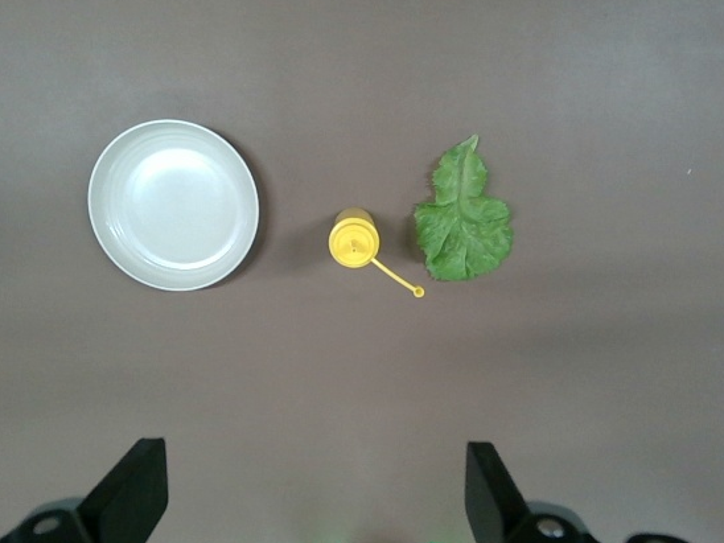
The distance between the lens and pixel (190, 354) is 65.2cm.
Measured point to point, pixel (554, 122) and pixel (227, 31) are 39.0cm apart.
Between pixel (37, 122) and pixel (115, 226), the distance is 15.0cm.
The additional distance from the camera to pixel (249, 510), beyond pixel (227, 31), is 13.2cm.
